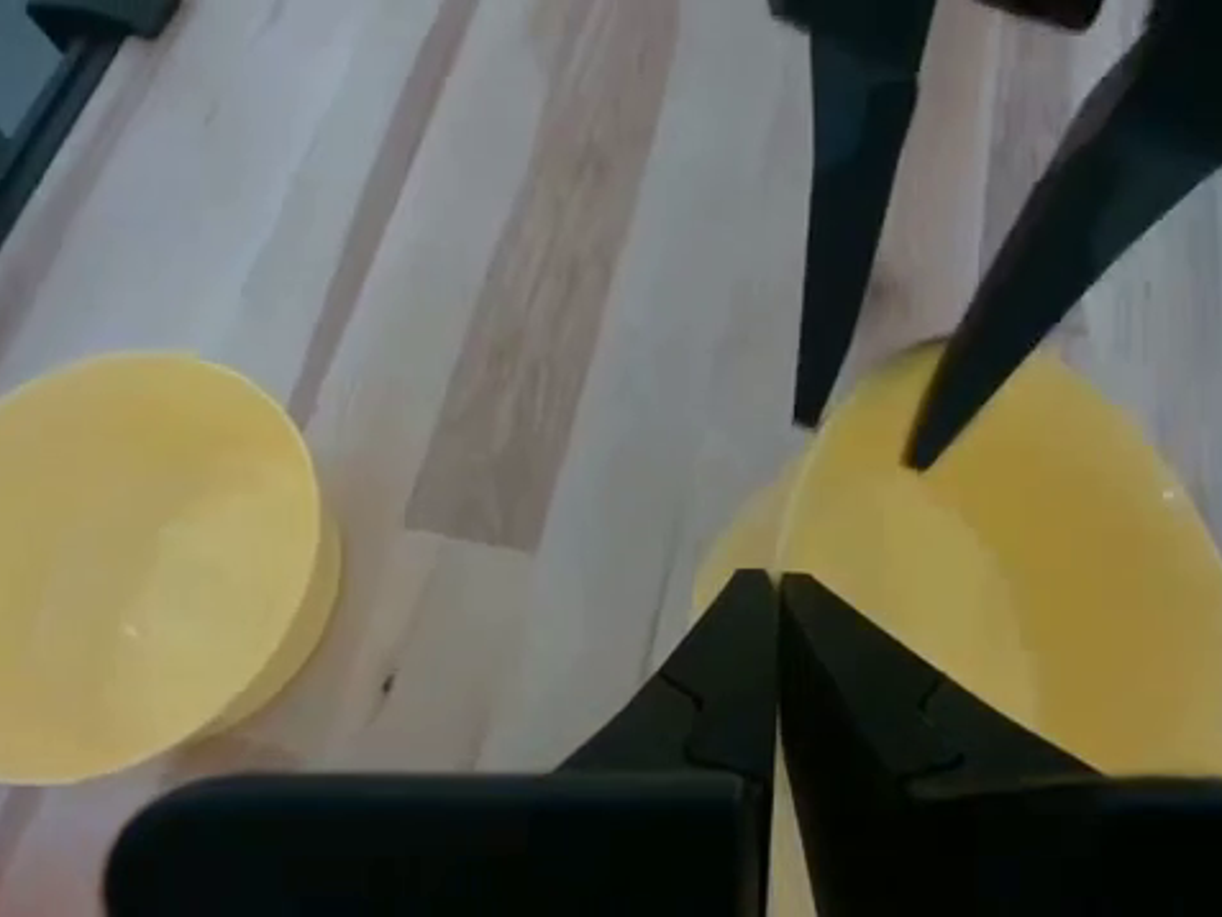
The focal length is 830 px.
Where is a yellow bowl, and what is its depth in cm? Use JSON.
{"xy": [108, 567], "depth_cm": 26.7}
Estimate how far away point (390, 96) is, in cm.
34.0
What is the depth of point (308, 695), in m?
0.25
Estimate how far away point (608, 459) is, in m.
0.28
